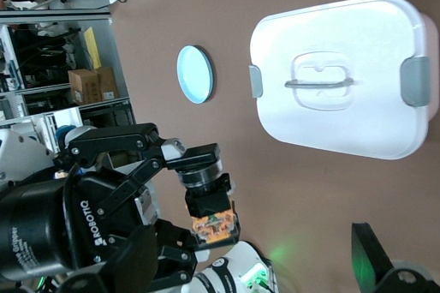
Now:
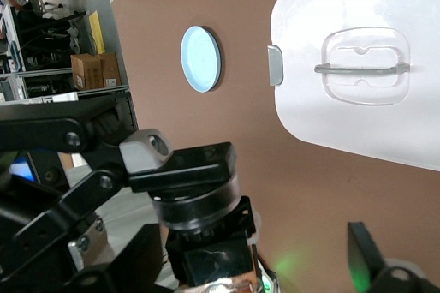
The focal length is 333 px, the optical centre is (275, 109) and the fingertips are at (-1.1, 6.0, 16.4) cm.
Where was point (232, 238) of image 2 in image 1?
[218, 191]
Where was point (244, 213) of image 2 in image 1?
[225, 181]
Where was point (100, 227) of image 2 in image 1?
[148, 192]
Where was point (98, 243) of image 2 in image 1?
[147, 201]
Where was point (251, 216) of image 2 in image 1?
[229, 182]
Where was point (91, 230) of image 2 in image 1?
[144, 193]
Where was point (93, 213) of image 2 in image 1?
[145, 184]
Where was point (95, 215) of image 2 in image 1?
[145, 186]
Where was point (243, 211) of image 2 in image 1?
[225, 180]
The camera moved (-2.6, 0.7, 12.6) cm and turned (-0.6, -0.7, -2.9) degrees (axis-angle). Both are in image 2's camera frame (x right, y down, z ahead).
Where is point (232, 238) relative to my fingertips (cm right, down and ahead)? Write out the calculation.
Match in image 1: (218, 191)
Lens distortion: small
With the camera's turn undone = (218, 191) rotated by (0.6, 0.7, 2.9) degrees = (218, 184)
Parallax in y = 184 - 238 = -54 px
Pixels from centre = 184 - 109 = 75 px
Depth = (focal length * move down - pixels from centre * move ahead) / parallax = (333 * 0.7 - 75 * 12.6) / (-54) = (233.1 - 945) / (-54) = -711.9 / (-54) = 13.2 cm
Right of the camera = (x - centre x) * depth / focal length = (232 - 275) * 13.2 / 333 = -1.7 cm
Down from the camera = (y - centre y) * depth / focal length = (238 - 109) * 13.2 / 333 = 5.1 cm
Offset = (right, down, depth) - fingertips = (-1.7, 5.1, 13.2) - (-1.1, 6.0, 16.4) = (-0.6, -0.9, -3.2) cm
Between the fingers? maybe
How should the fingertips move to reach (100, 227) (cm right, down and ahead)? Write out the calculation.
Match in image 1: (148, 192)
Lens distortion: small
With the camera's turn undone = (148, 192) rotated by (0.6, 0.7, 2.9) degrees = (149, 182)
Parallax in x = 149 - 100 = 49 px
Pixels from centre = 149 - 275 = -126 px
Depth = (focal length * move right - pixels from centre * move ahead) / parallax = (333 * (-2.6) - (-126) * 12.6) / 49 = (-865.8 - (-1587.6)) / 49 = 721.8 / 49 = 14.7 cm
Right of the camera = (x - centre x) * depth / focal length = (100 - 275) * 14.7 / 333 = -7.7 cm
Down from the camera = (y - centre y) * depth / focal length = (227 - 109) * 14.7 / 333 = 5.2 cm
Offset = (right, down, depth) - fingertips = (-7.7, 5.2, 14.7) - (-1.1, 6.0, 16.4) = (-6.6, -0.8, -1.7) cm
Between the fingers? no
